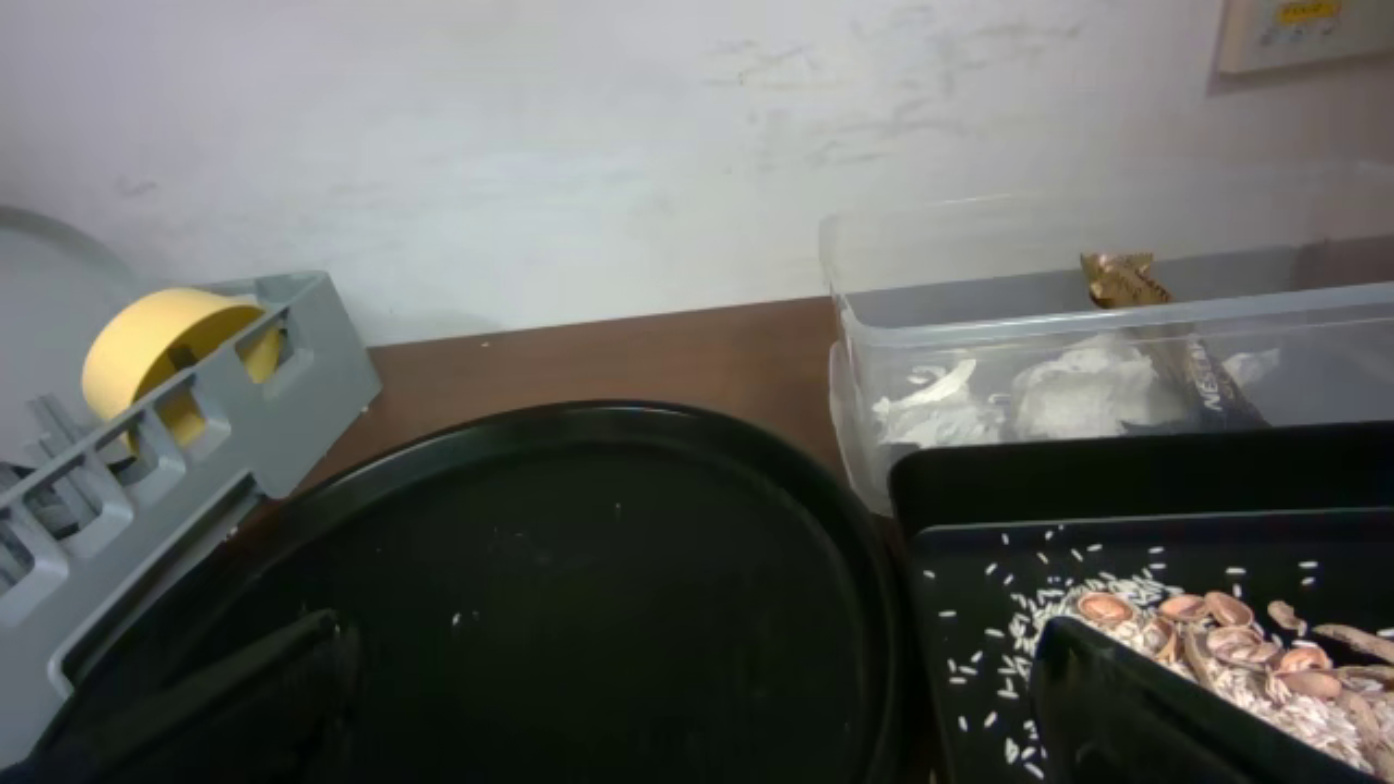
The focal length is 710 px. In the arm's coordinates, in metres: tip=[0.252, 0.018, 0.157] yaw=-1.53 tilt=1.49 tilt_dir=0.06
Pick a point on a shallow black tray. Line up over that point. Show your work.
Shallow black tray: at (602, 569)
Going straight down, the gripper lands: below the image
Error right in the image ≈ -0.073 m
Error up in the image ≈ 0.200 m
Image right, in the arm's axes = (cos(yaw), sin(yaw)) = (cos(-1.53), sin(-1.53)) = (0.041, -0.999)
Image up, in the arm's axes = (-sin(yaw), cos(yaw)) = (0.999, 0.041)
Move = error right * image right + error up * image up = -0.073 * (0.041, -0.999) + 0.200 * (0.999, 0.041) = (0.197, 0.081) m
Goal = tip + move = (0.252, 0.018) + (0.197, 0.081) = (0.449, 0.099) m
Length of the move = sqrt(0.197^2 + 0.081^2) = 0.213 m
Lined up already (within 0.02 m)? 0.213 >= 0.02, so no
